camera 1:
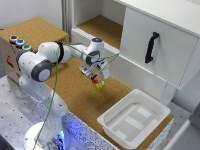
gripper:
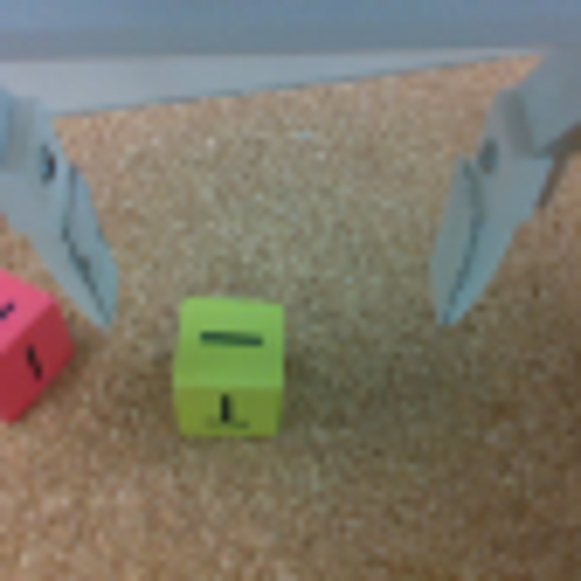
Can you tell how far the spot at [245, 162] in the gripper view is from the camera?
0.327m or so.
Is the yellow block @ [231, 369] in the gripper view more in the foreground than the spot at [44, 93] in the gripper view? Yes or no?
Yes
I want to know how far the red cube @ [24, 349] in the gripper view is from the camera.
I'd estimate 0.233m.
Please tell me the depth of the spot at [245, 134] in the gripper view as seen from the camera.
Around 0.338m.
